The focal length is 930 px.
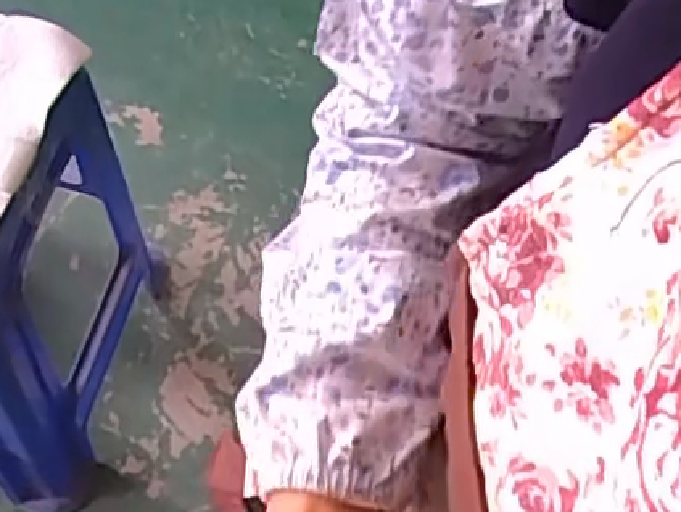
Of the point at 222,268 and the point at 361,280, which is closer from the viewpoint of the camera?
the point at 361,280

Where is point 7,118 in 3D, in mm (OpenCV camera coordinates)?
(-307, -126, 825)

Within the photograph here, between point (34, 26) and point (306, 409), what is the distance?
2.191ft

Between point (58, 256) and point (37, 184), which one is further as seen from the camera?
point (58, 256)

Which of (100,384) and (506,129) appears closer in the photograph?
(506,129)

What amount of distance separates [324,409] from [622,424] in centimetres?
11.7

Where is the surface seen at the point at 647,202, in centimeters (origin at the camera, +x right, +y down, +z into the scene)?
(6.8, -1.2, 21.7)

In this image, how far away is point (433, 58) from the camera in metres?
0.331

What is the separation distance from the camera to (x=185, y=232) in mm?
1446

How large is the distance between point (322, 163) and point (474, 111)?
0.063 metres

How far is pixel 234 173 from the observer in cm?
150.6

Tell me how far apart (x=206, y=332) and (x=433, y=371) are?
1.045 meters

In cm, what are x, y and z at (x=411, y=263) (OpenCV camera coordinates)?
(2.5, 0.2, 34.4)

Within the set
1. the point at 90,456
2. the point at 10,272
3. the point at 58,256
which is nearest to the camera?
the point at 10,272

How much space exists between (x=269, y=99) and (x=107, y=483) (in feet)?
2.321

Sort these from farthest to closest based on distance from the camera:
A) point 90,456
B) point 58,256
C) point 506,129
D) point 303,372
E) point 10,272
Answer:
point 58,256 → point 90,456 → point 10,272 → point 506,129 → point 303,372

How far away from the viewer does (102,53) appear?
150.5 cm

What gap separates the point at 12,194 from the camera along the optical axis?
0.794 metres

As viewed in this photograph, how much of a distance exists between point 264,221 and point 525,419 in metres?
1.251

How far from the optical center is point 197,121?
152.9 centimetres

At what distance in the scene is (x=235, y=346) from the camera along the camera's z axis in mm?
1355

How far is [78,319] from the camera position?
4.678 feet

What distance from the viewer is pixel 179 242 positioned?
1.435m
